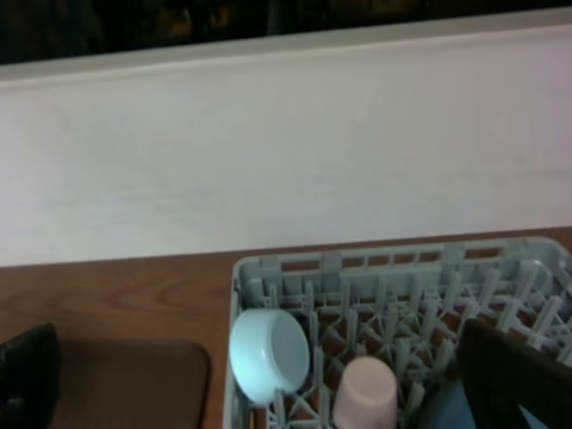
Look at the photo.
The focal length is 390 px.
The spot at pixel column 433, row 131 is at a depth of 636 millimetres.
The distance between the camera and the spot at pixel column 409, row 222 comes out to 742 millimetres.
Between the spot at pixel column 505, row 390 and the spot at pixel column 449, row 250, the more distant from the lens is the spot at pixel column 449, row 250.
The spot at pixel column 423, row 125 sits 628 millimetres from the camera.
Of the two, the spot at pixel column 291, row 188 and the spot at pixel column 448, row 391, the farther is the spot at pixel column 291, row 188.
